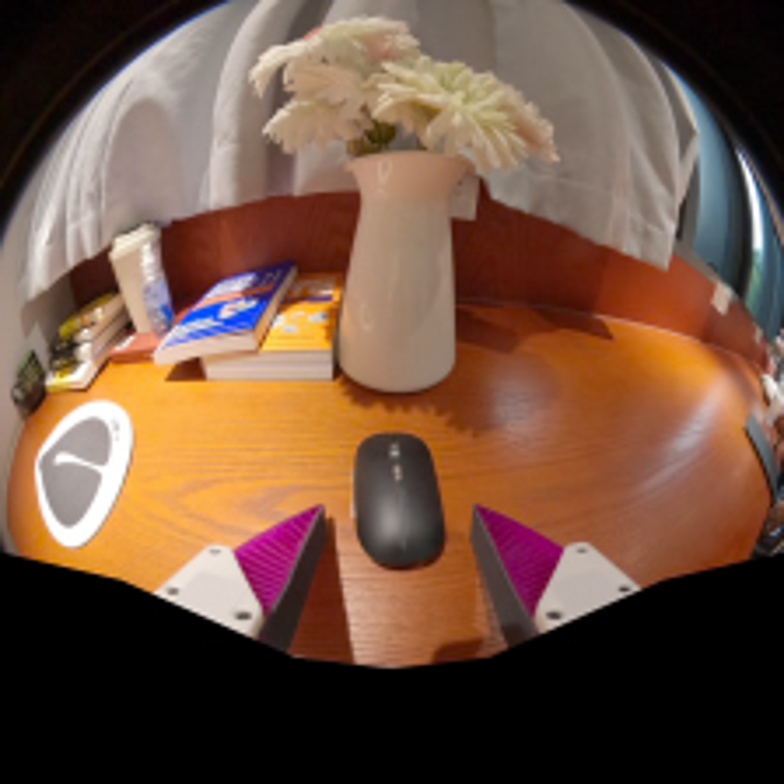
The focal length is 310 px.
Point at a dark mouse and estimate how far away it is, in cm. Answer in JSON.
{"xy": [400, 498], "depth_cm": 18.5}
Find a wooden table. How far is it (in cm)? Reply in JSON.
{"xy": [596, 421], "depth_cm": 28.4}
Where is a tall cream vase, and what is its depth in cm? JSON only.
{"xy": [400, 271], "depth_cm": 24.5}
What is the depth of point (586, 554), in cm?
8.6
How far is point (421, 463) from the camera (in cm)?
20.9
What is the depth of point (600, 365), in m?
0.371
